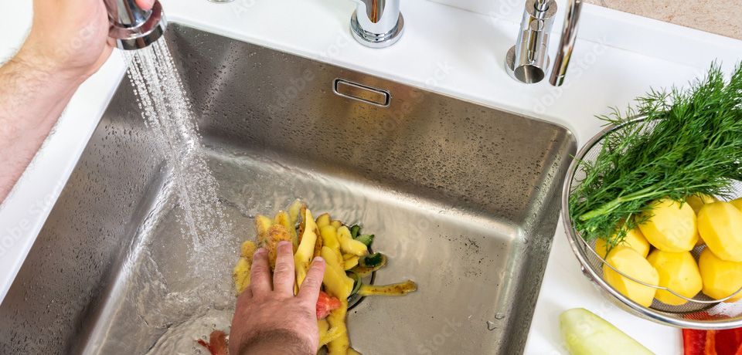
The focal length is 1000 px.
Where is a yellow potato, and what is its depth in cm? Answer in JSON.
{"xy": [633, 271], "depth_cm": 92.0}
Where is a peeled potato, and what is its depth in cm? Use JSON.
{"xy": [670, 226], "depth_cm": 92.4}
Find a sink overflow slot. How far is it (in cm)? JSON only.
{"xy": [362, 92], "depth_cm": 114.6}
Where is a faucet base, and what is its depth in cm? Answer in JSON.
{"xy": [376, 37], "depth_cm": 111.4}
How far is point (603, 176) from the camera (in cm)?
98.3
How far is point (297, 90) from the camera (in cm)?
117.3
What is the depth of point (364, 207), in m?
1.252
